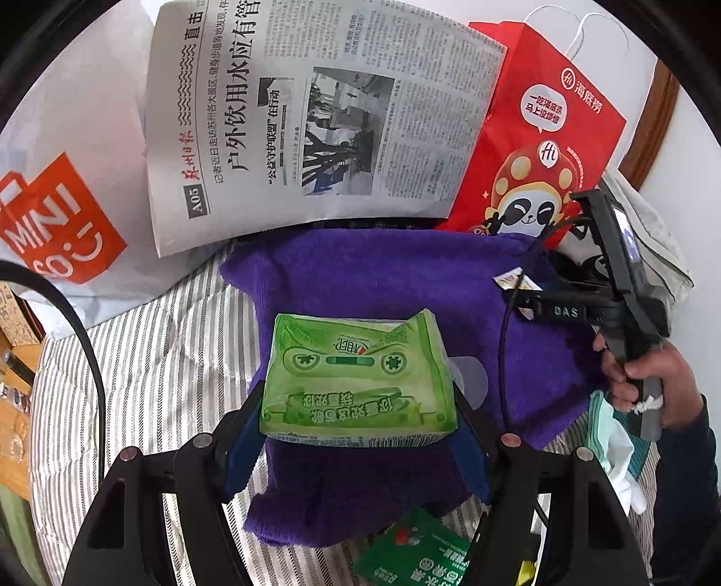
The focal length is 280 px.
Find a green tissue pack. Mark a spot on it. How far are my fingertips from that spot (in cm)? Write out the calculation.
Where the fingertips would meet: pixel (355, 385), depth ≈ 13.1 cm
Green tissue pack: pixel (356, 387), depth ≈ 9.0 cm
Ahead = object depth - fingertip depth = 9.0 - 13.1 = -4.1 cm
Right of the fingertips ≈ 0.0 cm
Down from the fingertips ≈ -1.0 cm
Distance = sqrt(ahead^2 + right^2 + down^2) = sqrt((-4.1)^2 + 0.0^2 + (-1.0)^2) = 4.2 cm
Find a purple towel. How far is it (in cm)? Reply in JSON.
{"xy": [383, 279], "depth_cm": 24.2}
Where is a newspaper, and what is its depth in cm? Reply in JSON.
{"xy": [315, 112], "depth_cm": 15.7}
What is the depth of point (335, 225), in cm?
22.8
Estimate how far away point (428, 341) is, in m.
0.099
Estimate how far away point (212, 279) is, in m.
0.220
